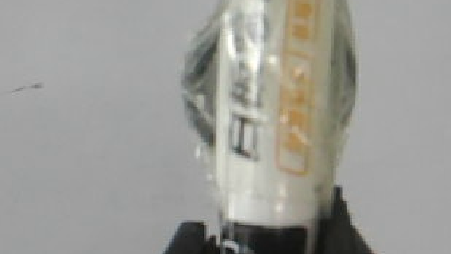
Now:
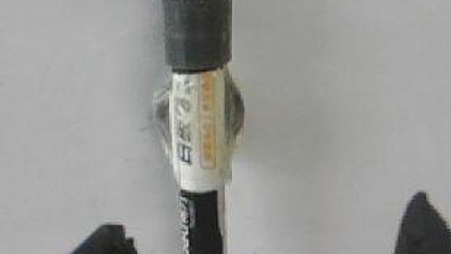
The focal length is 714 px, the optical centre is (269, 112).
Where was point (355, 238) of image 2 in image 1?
[418, 215]
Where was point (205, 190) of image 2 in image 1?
moved
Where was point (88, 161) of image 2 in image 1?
[152, 101]
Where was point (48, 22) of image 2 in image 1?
out of view
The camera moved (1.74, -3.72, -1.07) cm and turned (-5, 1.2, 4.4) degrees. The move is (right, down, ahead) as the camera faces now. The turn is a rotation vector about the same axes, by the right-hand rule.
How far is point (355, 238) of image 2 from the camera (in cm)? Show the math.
Same point in image 1: (418, 215)
Lens distortion: small
Without the rotation = (418, 215) rotated by (5, -1.2, -4.4) degrees = (406, 141)
Parallax in y = 141 - 238 = -97 px
Pixels from centre = 141 - 112 = 29 px
Depth = (focal length * move down - pixels from centre * move ahead) / parallax = (714 * (-3.72) - 29 * (-1.07)) / (-97) = (-2656.08 - (-31.03)) / (-97) = -2625.05 / (-97) = 27.1 cm
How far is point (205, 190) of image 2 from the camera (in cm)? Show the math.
Same point in image 1: it moved, so can't triangulate
Estimated depth ~ 22.3 cm
